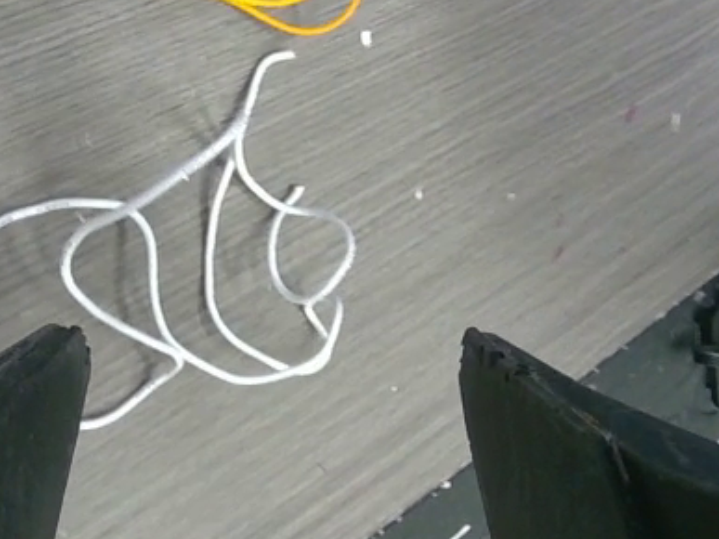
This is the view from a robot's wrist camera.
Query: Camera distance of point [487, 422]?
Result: Approximately 13.3 cm.
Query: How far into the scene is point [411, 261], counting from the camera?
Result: Close to 28.4 cm.
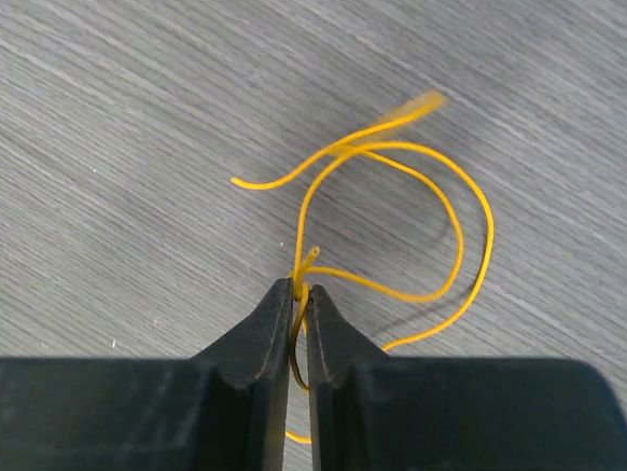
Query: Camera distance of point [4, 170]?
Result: Approximately 16.7 cm.
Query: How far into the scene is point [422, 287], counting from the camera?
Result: Close to 16.5 cm.
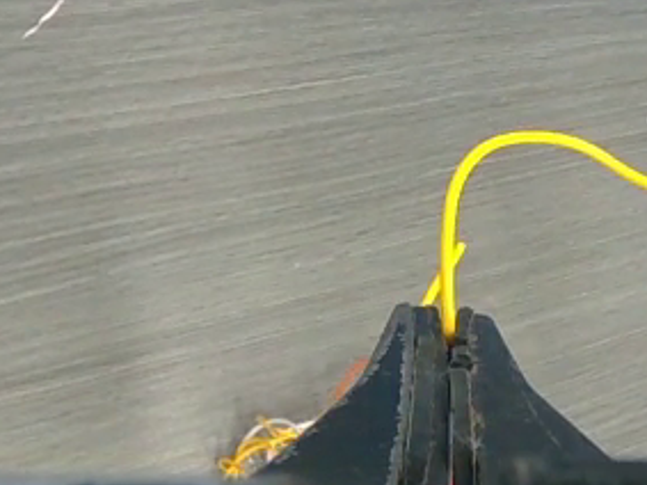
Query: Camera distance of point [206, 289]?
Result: Approximately 39.2 cm.
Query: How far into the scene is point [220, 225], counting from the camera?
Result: Close to 39.8 cm.
